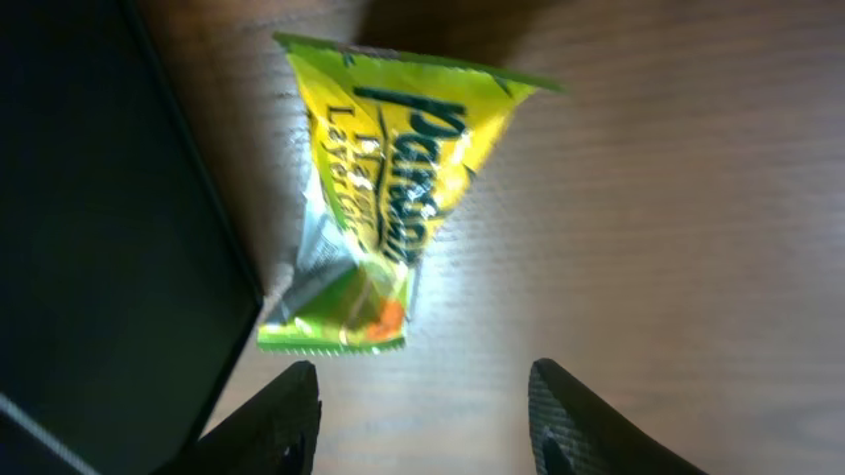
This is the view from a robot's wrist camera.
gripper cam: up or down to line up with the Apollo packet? Up.
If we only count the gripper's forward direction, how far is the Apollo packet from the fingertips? 1.6 cm.
